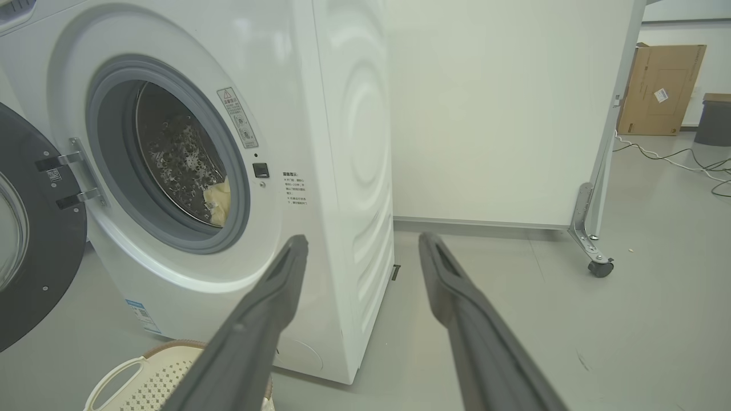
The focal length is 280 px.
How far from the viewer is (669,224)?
1.006 metres

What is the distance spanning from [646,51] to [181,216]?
3.017 metres

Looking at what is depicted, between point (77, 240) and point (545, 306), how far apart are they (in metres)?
1.027

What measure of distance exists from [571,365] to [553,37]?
0.798 meters

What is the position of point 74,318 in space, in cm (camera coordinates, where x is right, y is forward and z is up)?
(-85.9, 80.3, -33.8)

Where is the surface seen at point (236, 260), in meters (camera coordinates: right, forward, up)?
(-0.221, 0.492, -0.097)

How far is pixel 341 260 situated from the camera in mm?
438

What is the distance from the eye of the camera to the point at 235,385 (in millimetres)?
59

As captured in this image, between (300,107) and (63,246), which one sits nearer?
(300,107)

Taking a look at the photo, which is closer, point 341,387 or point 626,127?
point 341,387

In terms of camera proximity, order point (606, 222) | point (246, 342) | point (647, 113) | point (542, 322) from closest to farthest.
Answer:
point (246, 342)
point (542, 322)
point (606, 222)
point (647, 113)

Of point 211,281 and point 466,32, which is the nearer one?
point 211,281

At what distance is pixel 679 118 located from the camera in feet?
6.826

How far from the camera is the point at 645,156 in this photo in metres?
1.707

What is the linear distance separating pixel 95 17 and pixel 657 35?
3430 mm

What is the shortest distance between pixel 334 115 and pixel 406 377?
52.4 centimetres

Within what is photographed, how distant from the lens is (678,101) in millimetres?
2039

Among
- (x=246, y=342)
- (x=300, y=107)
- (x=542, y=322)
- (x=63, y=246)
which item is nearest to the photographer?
(x=246, y=342)

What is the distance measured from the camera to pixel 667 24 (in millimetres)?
2081

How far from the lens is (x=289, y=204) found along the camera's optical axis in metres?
0.377

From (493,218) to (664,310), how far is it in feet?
1.591

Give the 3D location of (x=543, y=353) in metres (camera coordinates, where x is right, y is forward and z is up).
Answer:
(0.387, 0.595, -0.320)

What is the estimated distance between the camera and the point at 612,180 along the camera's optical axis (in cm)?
140.8
